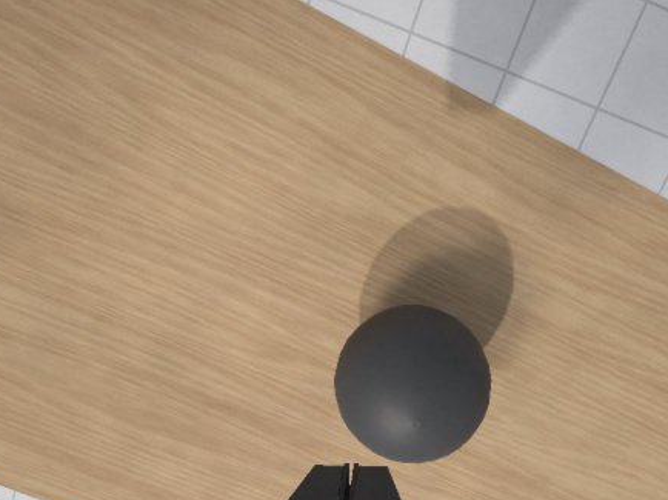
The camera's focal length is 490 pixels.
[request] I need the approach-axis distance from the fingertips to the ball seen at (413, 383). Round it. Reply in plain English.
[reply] The gripper's remaining advance to be level with the ball seen at (413, 383) is 5 centimetres.
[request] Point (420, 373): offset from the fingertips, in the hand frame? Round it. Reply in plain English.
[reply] The move that takes the tool tip to point (420, 373), in its own frame, is 2 centimetres right, 0 centimetres up and 5 centimetres forward.
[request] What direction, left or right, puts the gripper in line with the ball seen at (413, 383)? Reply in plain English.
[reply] Relative to my fingers, the ball seen at (413, 383) is on my right.
